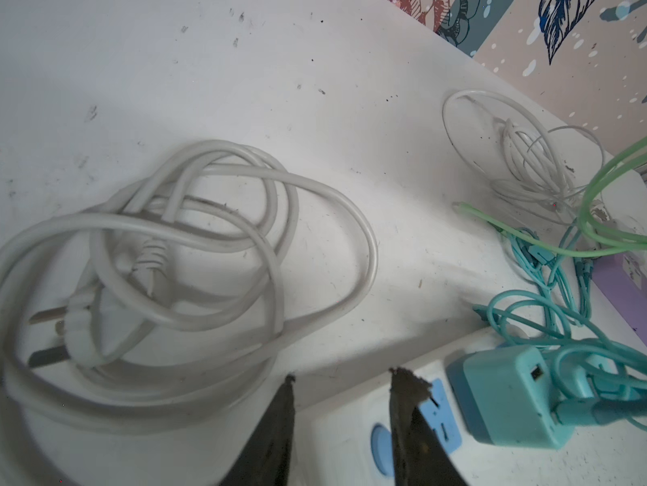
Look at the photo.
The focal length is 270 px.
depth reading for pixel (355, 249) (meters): 0.21
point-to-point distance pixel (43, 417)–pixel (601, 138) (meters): 0.94
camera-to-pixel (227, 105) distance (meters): 0.21
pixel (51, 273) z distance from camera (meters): 0.14
